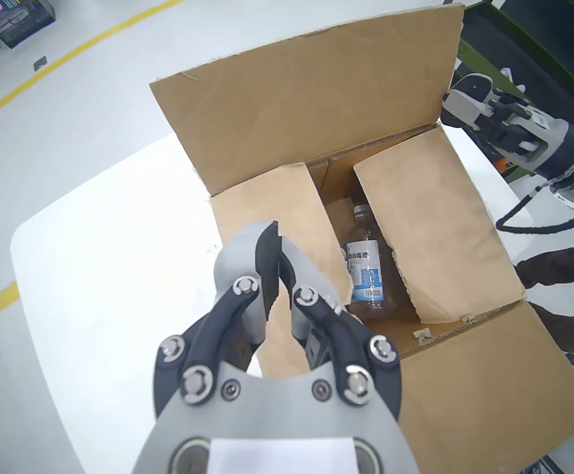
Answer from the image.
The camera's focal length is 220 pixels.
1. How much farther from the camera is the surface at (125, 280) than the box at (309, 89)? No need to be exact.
21 cm.
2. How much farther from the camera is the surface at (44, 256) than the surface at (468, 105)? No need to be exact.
20 cm.
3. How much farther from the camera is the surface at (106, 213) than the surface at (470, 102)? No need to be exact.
22 cm.
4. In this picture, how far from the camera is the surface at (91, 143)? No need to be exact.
116 cm.
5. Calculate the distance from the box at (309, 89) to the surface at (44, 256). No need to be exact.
60 cm.
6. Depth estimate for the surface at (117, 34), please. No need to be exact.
135 cm.
